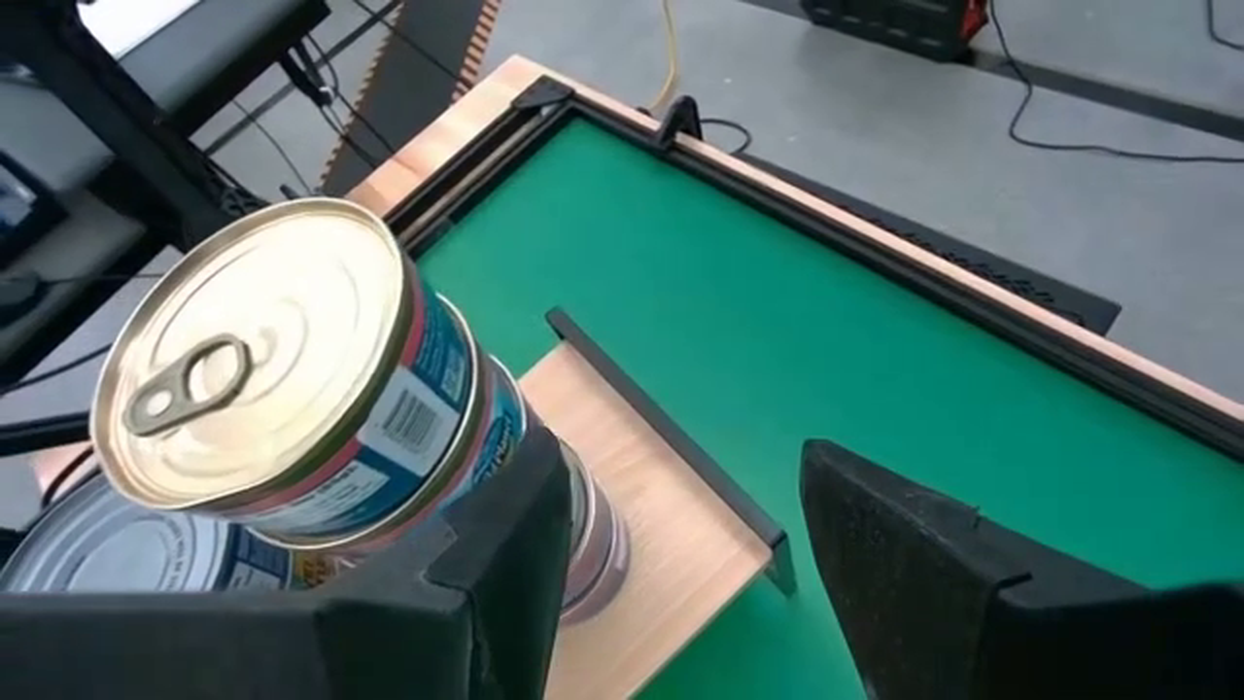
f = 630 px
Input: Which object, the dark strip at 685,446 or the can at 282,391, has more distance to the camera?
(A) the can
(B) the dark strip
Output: (B) the dark strip
